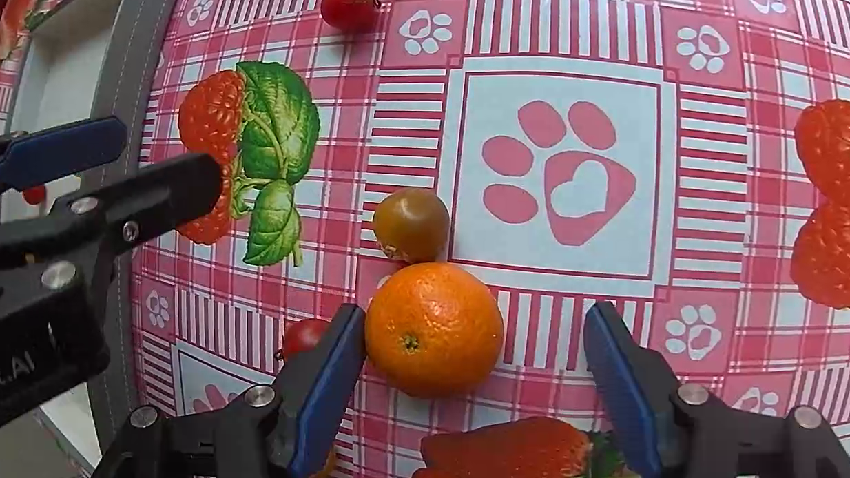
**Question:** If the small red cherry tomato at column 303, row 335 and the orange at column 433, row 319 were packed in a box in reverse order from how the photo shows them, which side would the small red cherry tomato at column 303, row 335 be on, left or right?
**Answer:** Right.

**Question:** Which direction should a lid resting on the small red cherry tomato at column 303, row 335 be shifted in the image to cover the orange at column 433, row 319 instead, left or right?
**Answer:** Right.

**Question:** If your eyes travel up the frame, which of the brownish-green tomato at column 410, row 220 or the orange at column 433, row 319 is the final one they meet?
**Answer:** The brownish-green tomato.

